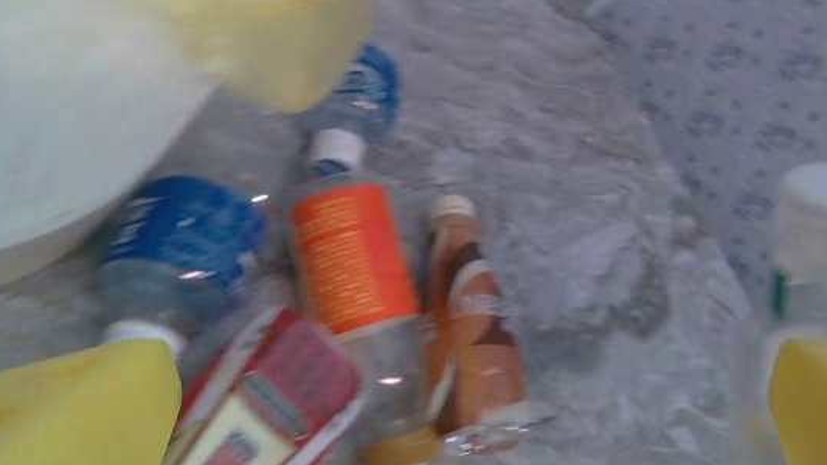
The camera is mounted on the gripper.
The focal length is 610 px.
To make space for a caption beside the orange-label bottle at [348, 245], away from the white cap at [137, 327], should the image be padded on the right or left edge?
(A) right
(B) left
A
In a selfie-style mirrored version of this photo, is the white cap at [137, 327] on the left side?
(A) no
(B) yes
A
